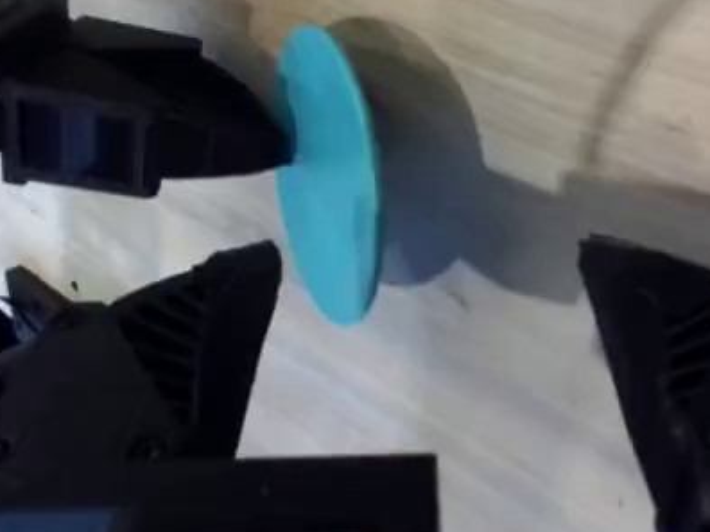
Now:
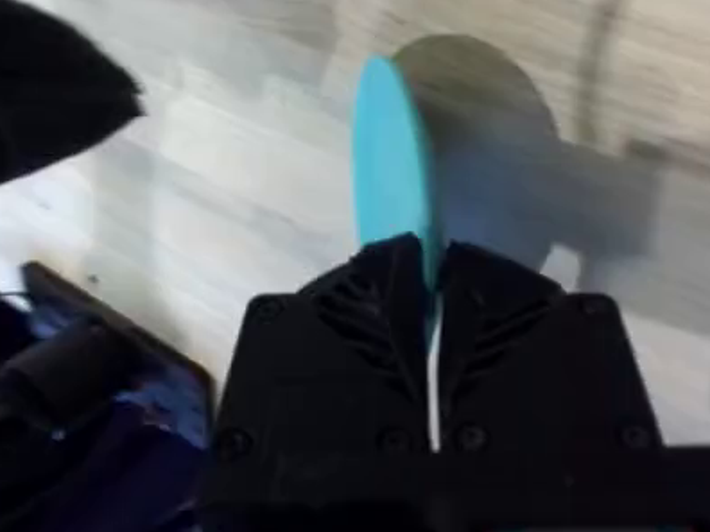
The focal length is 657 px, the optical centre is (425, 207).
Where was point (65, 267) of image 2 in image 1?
[48, 273]
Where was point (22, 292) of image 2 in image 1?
[6, 297]
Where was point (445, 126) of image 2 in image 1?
[407, 132]
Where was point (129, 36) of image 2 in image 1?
hidden
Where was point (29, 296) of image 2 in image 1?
[11, 301]
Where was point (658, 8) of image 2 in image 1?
[604, 16]
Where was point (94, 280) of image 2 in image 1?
[75, 286]
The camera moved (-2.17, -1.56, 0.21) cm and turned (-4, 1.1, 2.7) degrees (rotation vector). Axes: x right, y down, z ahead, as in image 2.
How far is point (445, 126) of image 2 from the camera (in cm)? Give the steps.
Same point in image 1: (407, 132)
Lens distortion: small
With the camera's turn undone = (407, 132) rotated by (4, -1.1, -2.7) degrees = (389, 86)
Shift in x = 389 - 445 = -56 px
Pixels from centre = 389 - 425 = -36 px
Depth = (focal length * move right - pixels from centre * move ahead) / shift = (657 * (-2.17) - (-36) * 0.21) / (-56) = (-1425.69 - (-7.56)) / (-56) = -1418.13 / (-56) = 25.3 cm
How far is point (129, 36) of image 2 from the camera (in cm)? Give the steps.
Same point in image 1: hidden, so can't triangulate
Estimated depth ~ 33.7 cm
